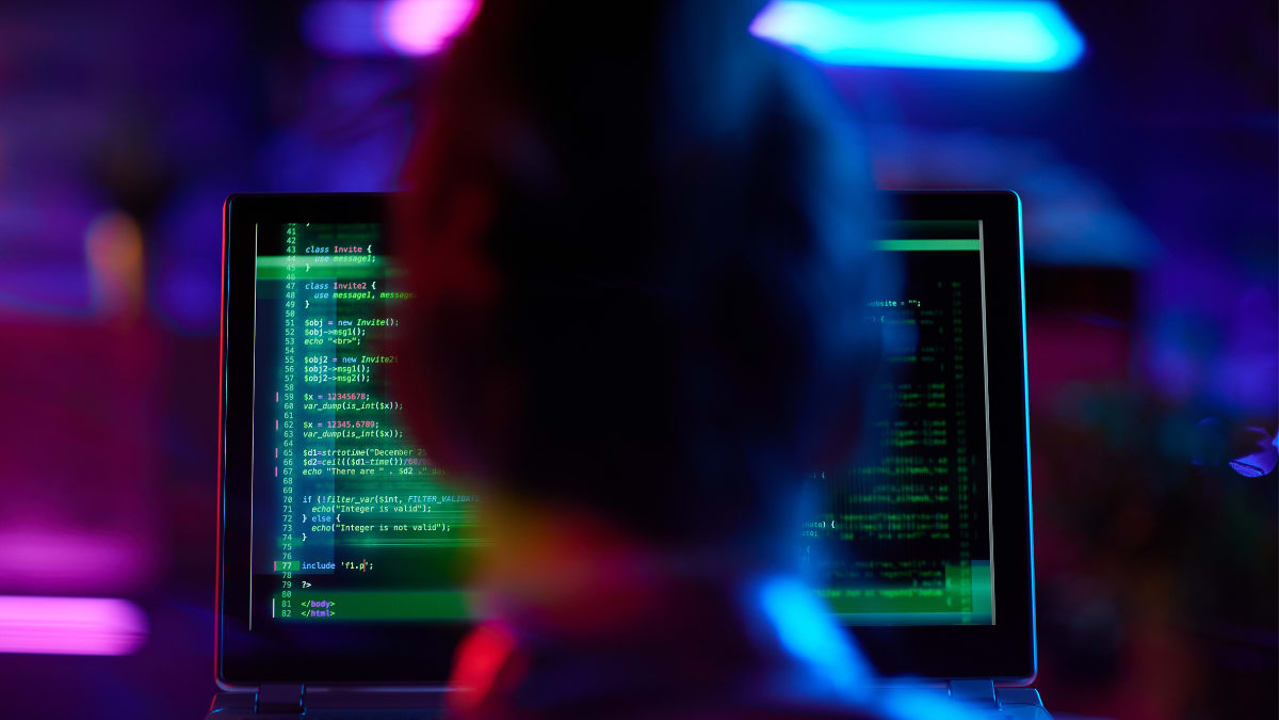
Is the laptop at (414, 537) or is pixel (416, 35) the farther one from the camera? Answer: pixel (416, 35)
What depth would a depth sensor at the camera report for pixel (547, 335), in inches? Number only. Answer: 10.8
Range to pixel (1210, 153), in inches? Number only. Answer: 21.7
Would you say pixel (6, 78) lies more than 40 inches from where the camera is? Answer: no
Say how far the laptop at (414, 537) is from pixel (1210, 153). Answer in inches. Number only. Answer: 18.5
